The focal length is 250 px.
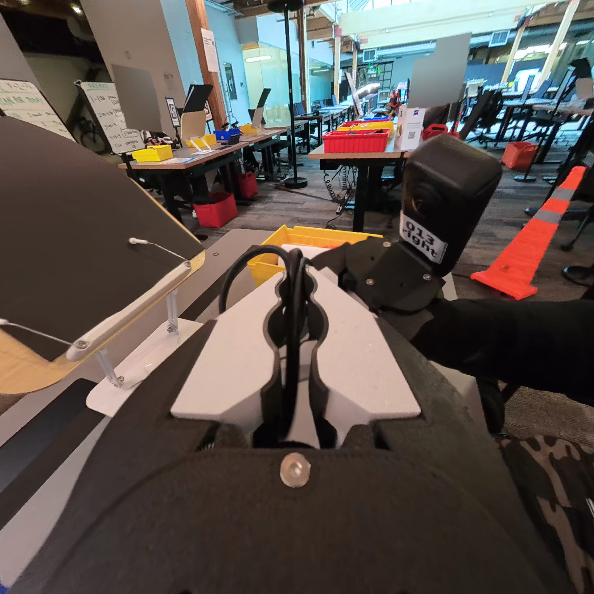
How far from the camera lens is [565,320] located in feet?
0.849

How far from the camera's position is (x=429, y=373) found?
73 mm

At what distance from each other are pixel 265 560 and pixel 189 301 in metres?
0.660

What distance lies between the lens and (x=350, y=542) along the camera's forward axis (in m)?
0.041

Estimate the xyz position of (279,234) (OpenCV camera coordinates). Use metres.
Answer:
(-0.049, -0.177, 0.703)

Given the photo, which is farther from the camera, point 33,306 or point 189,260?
point 189,260

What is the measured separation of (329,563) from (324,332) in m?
0.058

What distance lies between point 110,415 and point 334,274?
0.455 m

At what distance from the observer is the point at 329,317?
0.096 metres

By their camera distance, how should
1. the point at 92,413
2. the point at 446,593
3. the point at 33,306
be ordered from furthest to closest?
1. the point at 92,413
2. the point at 33,306
3. the point at 446,593

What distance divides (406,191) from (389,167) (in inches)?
143.10

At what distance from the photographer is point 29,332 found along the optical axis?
28.6 centimetres

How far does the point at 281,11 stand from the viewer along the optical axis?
276.8cm

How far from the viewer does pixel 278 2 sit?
2.665m

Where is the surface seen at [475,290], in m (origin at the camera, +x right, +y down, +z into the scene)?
(1.189, -0.044, 1.659)

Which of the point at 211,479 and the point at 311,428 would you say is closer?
the point at 211,479

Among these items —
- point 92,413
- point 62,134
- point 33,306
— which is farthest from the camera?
point 62,134

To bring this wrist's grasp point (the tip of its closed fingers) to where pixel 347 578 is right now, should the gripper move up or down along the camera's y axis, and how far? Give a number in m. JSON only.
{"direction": "down", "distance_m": 0.058}

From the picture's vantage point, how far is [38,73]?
4906mm

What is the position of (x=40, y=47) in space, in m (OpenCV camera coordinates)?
(-4.969, -4.849, 4.838)

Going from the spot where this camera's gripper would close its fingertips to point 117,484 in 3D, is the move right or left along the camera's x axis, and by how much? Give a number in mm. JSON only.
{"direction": "left", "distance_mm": 36}

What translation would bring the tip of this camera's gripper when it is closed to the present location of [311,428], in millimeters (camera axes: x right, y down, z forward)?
(22, 214, 223)

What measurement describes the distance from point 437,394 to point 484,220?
3140mm

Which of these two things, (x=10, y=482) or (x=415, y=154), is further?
(x=10, y=482)

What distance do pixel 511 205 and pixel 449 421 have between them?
3.685 meters

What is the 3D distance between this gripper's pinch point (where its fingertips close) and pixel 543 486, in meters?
0.458

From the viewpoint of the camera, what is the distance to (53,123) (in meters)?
1.170
